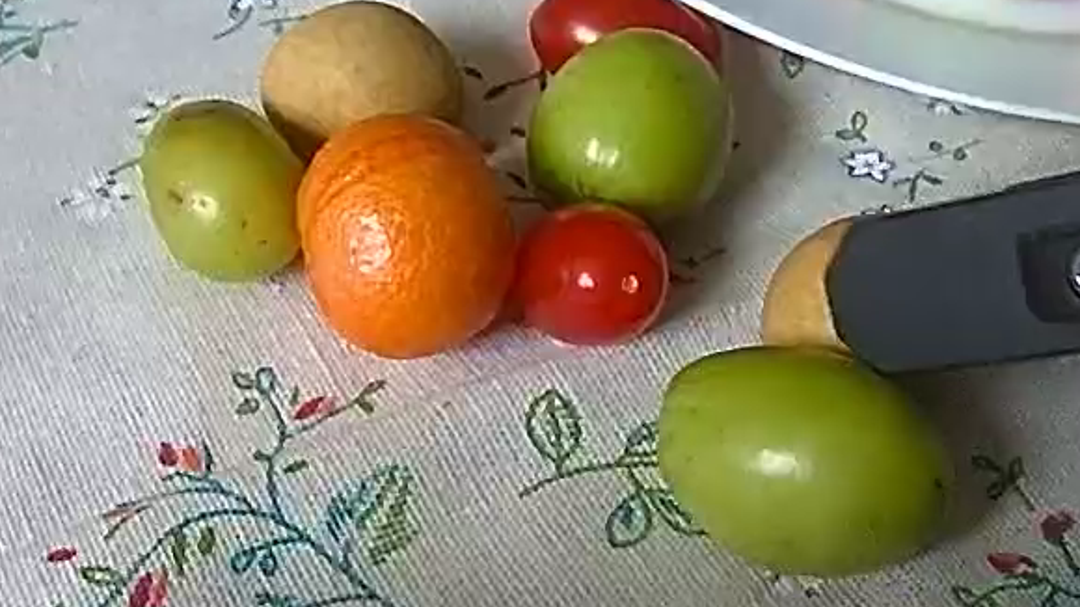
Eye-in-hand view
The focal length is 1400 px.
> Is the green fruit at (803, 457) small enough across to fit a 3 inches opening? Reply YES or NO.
YES
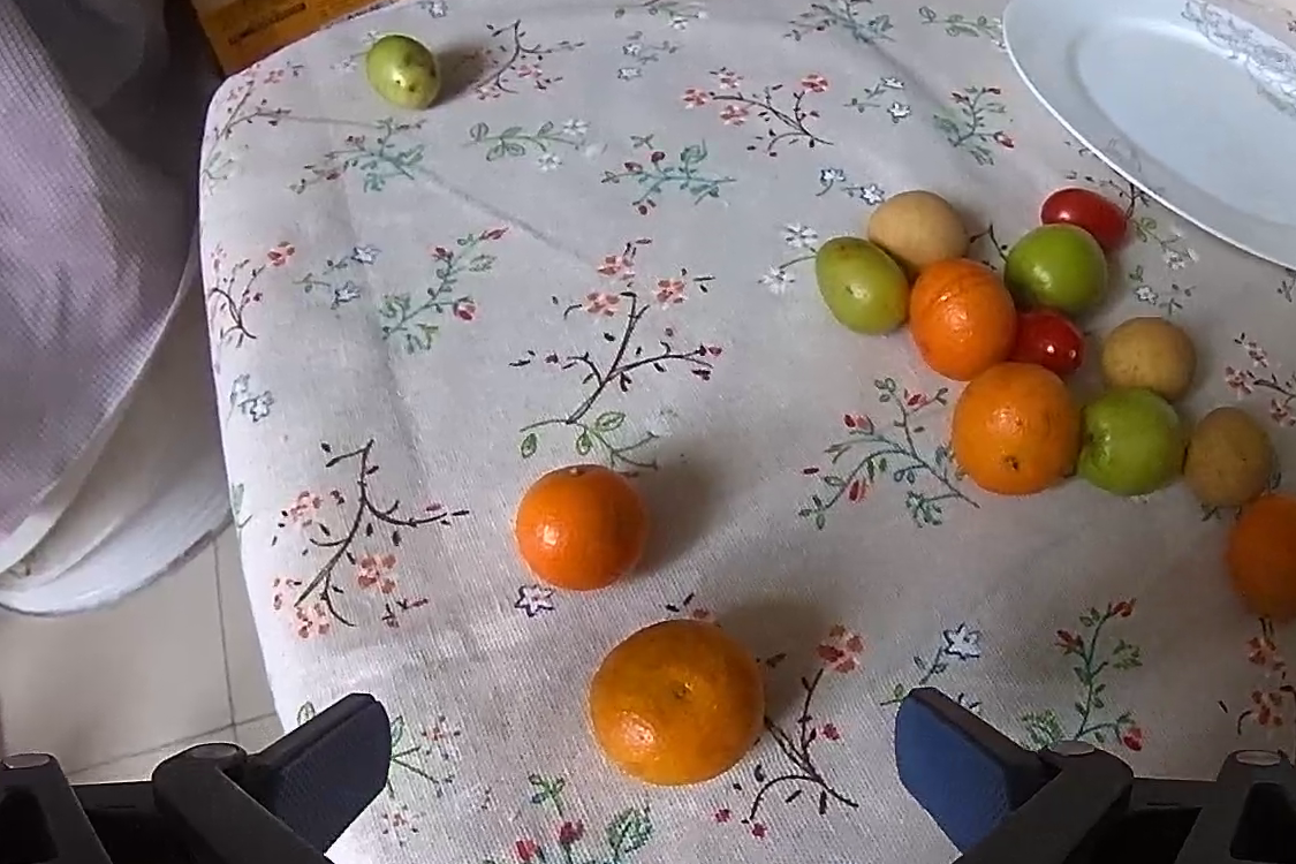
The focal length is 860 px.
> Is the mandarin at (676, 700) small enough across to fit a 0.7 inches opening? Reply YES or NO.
NO
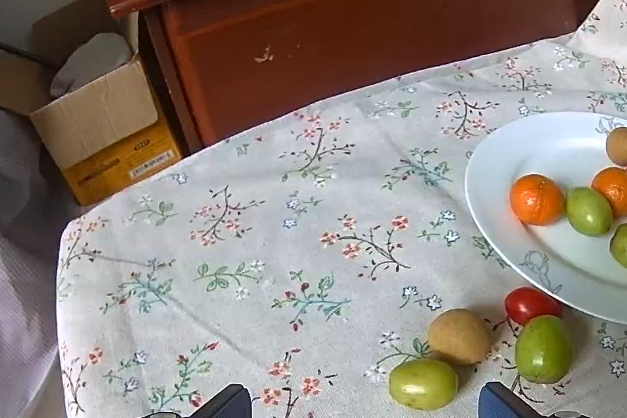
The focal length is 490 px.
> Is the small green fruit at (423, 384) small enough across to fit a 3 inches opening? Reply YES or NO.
YES
